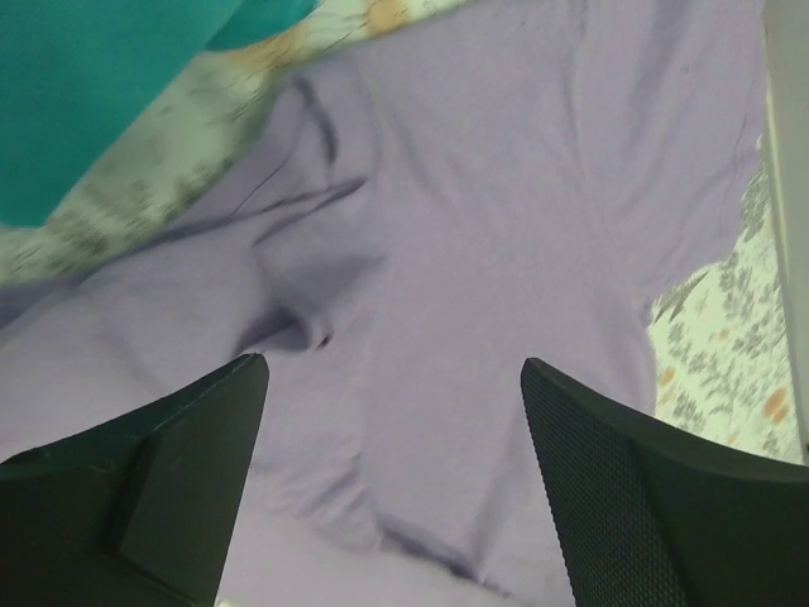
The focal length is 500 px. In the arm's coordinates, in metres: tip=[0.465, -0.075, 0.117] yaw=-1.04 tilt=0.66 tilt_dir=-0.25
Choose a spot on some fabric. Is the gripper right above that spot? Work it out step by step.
Fabric: pixel (420, 233)
Spot straight below the gripper: (288, 267)
Gap right in the image ≈ 0.070 m
Gap up in the image ≈ 0.008 m
Image right, in the arm's axes = (cos(yaw), sin(yaw)) = (cos(-1.04), sin(-1.04)) = (0.506, -0.862)
Image up, in the arm's axes = (-sin(yaw), cos(yaw)) = (0.862, 0.506)
Move = gap right × image right + gap up × image up = 0.070 × (0.506, -0.862) + 0.008 × (0.862, 0.506) = (0.042, -0.056) m
Target = tip + move = (0.465, -0.075) + (0.042, -0.056) = (0.507, -0.131) m
Distance to move = √(0.042² + (-0.056)²) = 0.070 m
Lined up (within 0.02 m)? 0.070 ≥ 0.02, so no
